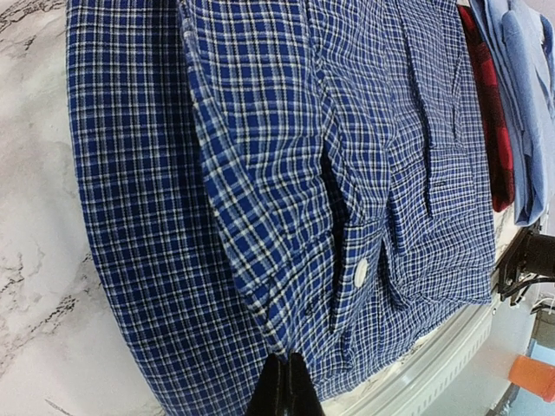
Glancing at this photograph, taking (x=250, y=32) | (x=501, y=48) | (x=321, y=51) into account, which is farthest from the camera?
(x=501, y=48)

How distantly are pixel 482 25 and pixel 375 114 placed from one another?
0.577ft

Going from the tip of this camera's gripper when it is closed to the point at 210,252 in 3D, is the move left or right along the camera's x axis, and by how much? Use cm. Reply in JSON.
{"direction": "left", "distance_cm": 3.3}

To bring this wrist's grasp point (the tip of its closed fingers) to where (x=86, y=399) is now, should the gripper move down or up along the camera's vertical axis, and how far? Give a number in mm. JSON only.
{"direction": "down", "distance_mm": 44}

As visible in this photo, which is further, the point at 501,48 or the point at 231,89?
the point at 501,48

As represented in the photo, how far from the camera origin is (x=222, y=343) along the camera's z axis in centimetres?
13.1

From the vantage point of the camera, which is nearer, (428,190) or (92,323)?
(92,323)

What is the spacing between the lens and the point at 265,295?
103 millimetres

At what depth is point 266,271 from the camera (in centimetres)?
10.6

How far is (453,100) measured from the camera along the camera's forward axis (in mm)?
199

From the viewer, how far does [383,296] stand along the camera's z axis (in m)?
0.182

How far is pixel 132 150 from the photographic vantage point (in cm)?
10.4

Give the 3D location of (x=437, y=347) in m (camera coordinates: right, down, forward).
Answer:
(0.158, 0.136, 0.250)

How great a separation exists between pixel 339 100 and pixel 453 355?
31.8 cm

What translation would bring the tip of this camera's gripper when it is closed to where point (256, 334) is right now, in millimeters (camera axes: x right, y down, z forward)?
(-14, 7, 45)

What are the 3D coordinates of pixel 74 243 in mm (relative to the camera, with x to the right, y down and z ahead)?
(-90, 13, 103)

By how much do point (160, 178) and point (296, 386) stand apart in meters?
0.093

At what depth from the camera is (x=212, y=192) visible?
10.0 cm

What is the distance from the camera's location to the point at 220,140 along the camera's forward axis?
0.330ft

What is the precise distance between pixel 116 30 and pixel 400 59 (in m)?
0.167

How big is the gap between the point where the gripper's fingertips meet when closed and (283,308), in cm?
2.2

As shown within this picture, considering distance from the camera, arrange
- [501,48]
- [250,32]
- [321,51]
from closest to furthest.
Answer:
1. [250,32]
2. [321,51]
3. [501,48]

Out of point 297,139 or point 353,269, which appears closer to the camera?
point 297,139

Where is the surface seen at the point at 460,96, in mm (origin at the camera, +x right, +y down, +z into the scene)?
(151, -99, 203)

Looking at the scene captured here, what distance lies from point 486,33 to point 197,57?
0.251m

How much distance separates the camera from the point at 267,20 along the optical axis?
0.329 feet

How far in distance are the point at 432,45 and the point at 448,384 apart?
376 millimetres
